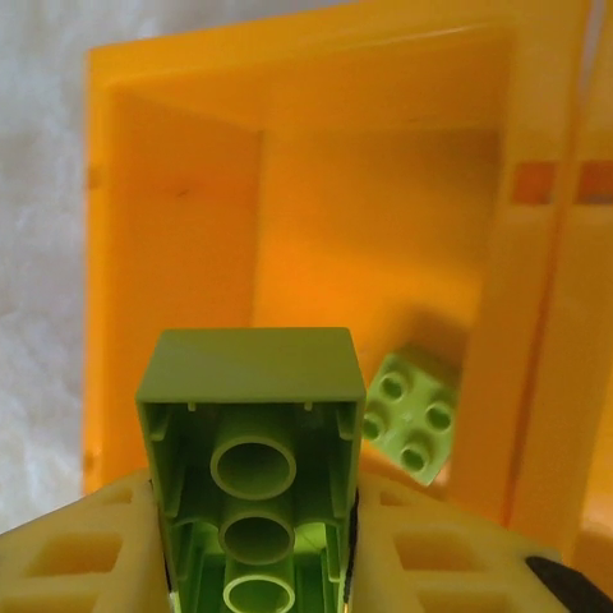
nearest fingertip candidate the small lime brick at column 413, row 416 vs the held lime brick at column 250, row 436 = the held lime brick
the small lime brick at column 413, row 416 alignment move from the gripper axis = 4.8 cm to the right, then 2.5 cm down
